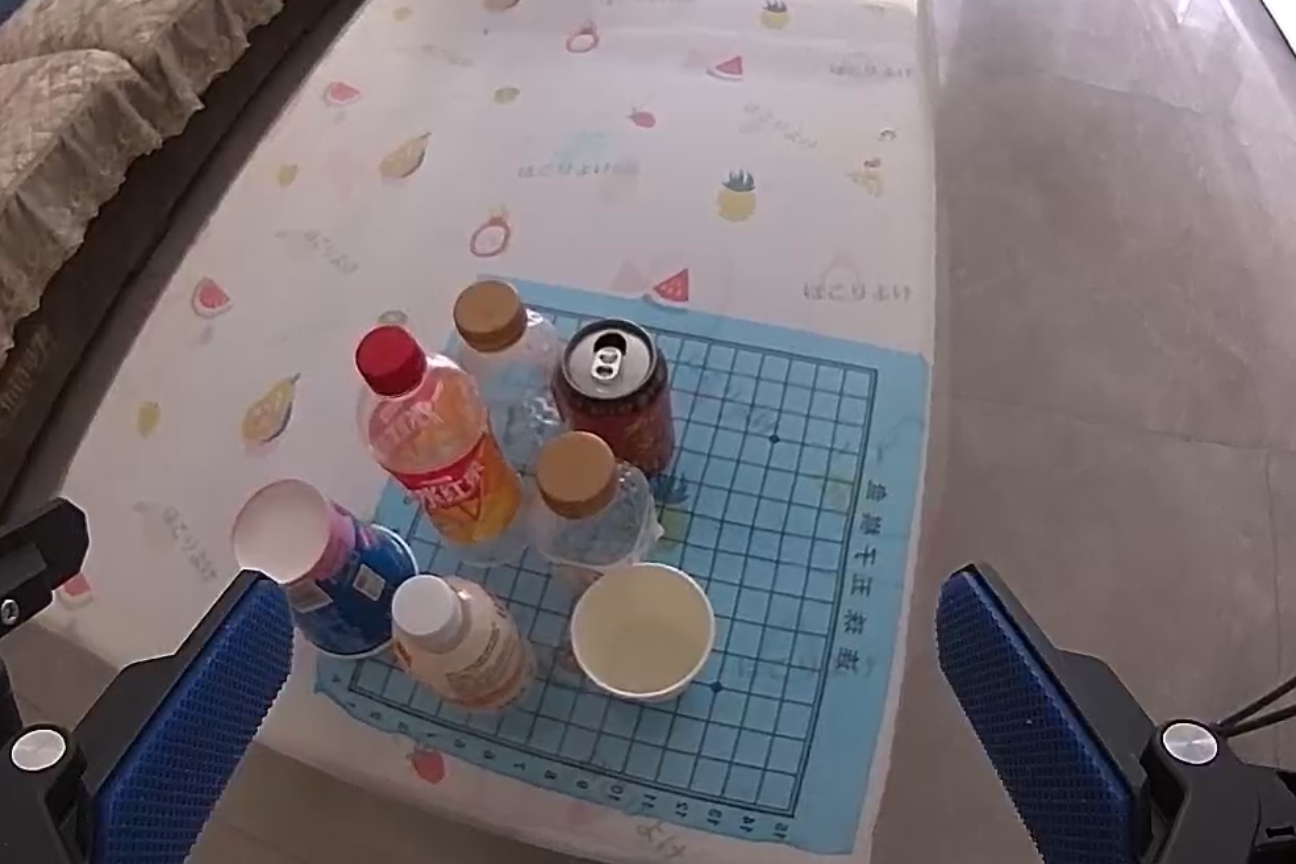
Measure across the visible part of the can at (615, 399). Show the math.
Actual size ≈ 6.4 cm
Endpoints: (558, 406), (669, 393)
Apparent size = √((669 − 558)² + (406 − 393)²) = 112 px
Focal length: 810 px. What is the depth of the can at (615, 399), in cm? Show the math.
Depth = focal length × actual size ÷ apparent size = 810 × 6.4 ÷ 112 = 46.3 cm
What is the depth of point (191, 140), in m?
1.381
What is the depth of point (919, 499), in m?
0.510
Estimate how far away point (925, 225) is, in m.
0.635
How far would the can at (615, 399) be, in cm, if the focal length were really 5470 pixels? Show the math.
Depth = focal length × actual size ÷ apparent size = 5470 × 6.4 ÷ 112 = 312.6 cm
